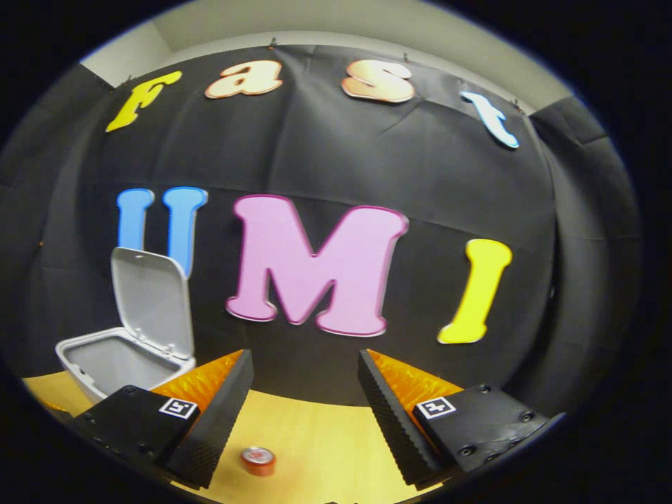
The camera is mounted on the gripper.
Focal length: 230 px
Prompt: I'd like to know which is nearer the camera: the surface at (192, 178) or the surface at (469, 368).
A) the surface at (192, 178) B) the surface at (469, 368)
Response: A

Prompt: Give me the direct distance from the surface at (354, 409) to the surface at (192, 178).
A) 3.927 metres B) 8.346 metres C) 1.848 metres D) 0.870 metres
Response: D

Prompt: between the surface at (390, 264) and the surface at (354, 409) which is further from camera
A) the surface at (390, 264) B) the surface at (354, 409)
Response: B

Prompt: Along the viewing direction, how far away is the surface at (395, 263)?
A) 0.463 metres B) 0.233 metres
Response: A

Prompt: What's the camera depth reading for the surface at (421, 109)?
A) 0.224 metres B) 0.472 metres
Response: B

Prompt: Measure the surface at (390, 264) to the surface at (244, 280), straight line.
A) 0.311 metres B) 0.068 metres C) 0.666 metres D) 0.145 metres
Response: A

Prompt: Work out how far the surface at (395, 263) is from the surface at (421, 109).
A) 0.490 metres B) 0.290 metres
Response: A

